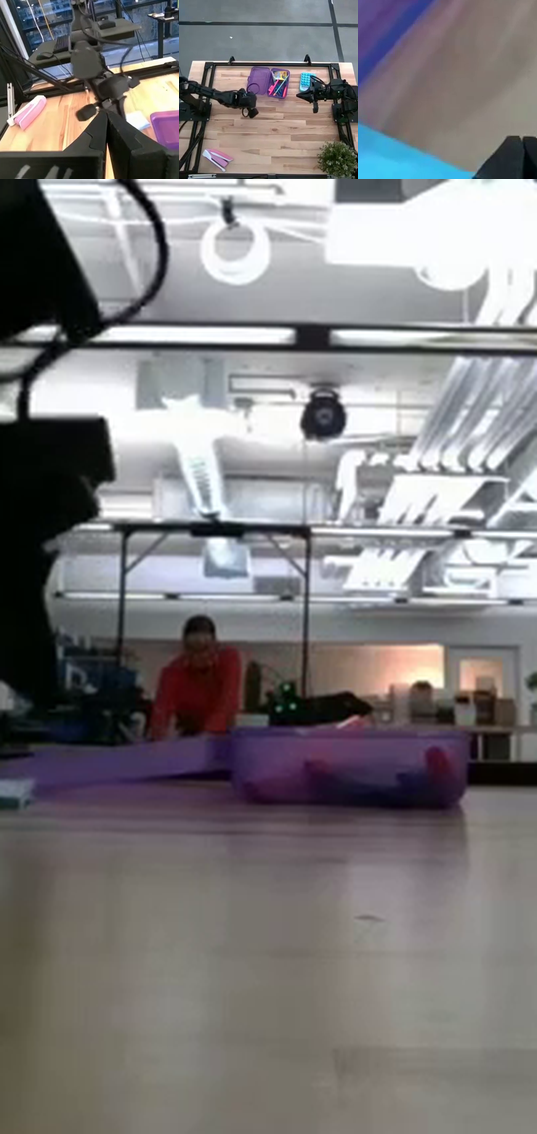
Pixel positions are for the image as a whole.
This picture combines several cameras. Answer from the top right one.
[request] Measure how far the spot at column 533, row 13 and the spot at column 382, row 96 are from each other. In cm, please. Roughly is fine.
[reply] 9
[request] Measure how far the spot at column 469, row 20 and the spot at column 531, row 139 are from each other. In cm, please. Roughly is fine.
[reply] 10
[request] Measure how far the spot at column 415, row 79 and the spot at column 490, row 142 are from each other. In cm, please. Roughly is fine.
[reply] 5
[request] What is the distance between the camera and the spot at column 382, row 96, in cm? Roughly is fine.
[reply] 18
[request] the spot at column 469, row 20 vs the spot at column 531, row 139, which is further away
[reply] spot at column 469, row 20
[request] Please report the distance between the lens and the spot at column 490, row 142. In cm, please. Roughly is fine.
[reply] 16
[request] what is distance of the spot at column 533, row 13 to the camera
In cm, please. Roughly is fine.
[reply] 17
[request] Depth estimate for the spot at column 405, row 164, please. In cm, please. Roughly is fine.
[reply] 17
